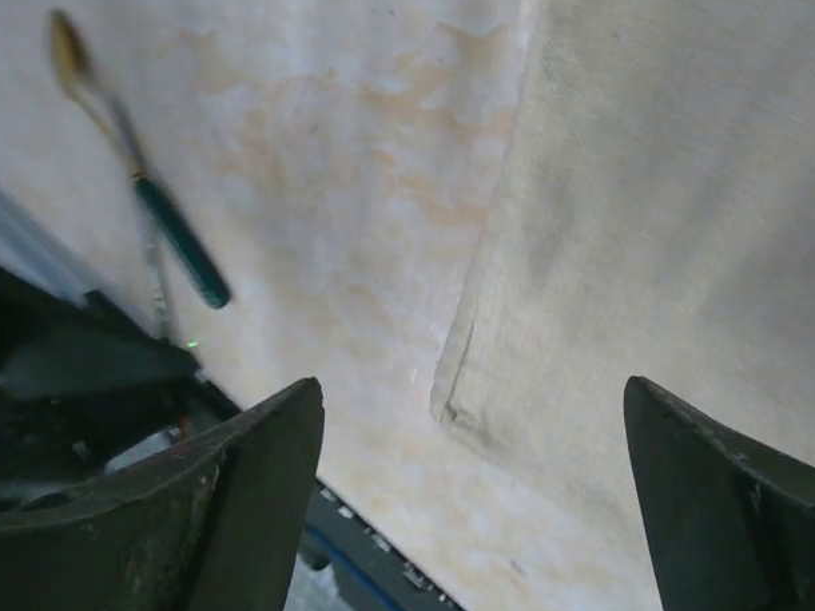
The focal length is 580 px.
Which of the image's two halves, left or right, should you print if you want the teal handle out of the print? right
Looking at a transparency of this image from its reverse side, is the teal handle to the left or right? right
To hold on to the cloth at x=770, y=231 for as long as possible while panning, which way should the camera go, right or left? right
